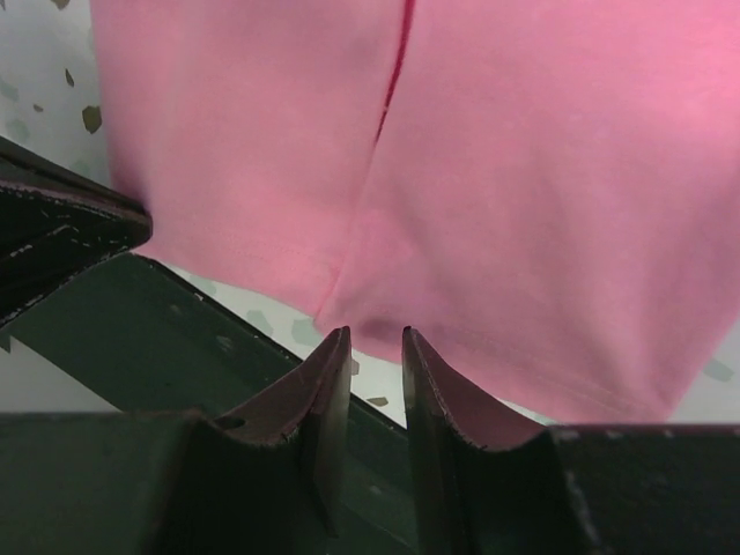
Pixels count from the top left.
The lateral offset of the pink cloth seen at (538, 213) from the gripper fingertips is 4.9 centimetres to the right.
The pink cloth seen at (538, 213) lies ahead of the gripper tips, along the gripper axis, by 2.2 centimetres.
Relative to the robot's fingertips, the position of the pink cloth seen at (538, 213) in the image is higher.
